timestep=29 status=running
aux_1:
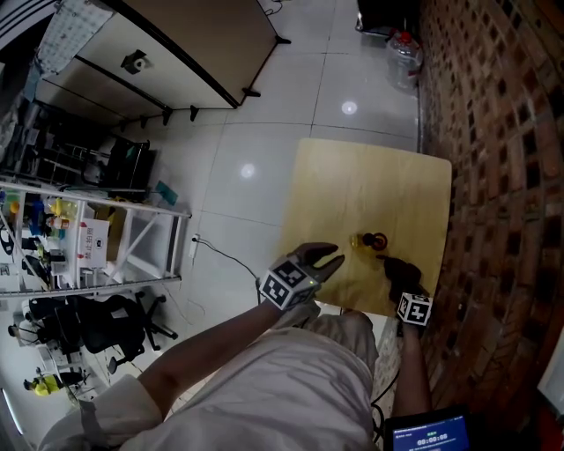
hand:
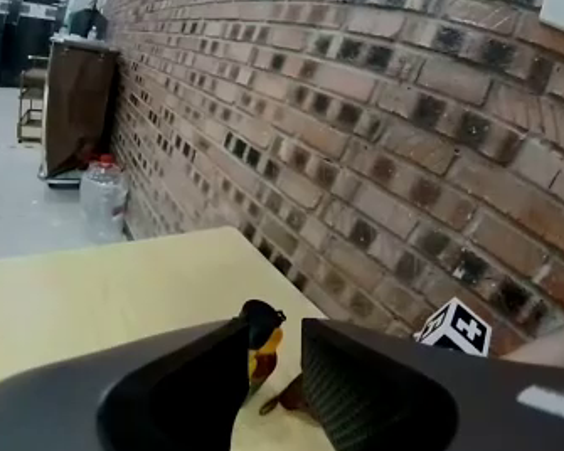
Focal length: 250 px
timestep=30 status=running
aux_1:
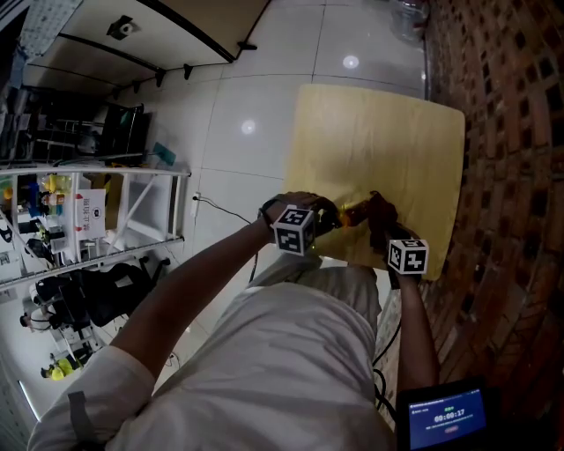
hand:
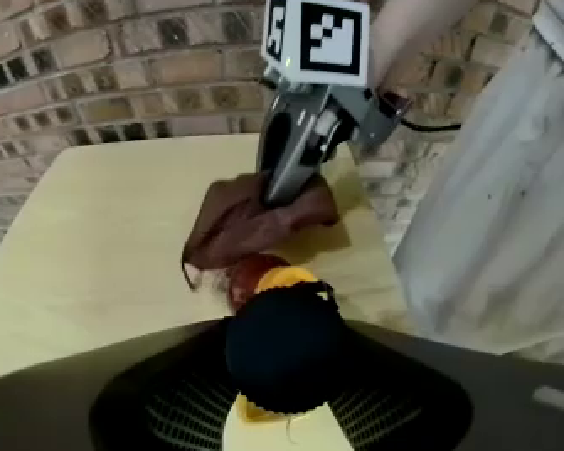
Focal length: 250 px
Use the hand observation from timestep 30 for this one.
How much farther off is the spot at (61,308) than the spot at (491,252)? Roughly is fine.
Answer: Approximately 6cm.
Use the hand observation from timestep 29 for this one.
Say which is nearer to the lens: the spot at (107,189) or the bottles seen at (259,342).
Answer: The bottles seen at (259,342) sits closer.
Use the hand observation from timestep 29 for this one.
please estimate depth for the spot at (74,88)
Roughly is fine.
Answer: Depth: 115cm.
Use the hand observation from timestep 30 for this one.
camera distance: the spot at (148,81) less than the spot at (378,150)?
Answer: yes
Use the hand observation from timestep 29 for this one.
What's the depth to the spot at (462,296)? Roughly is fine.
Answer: It's about 36cm away.
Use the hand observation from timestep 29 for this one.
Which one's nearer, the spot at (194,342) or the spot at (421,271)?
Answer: The nearer one is the spot at (194,342).
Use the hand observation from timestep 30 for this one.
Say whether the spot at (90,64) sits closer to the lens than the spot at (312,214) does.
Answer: no
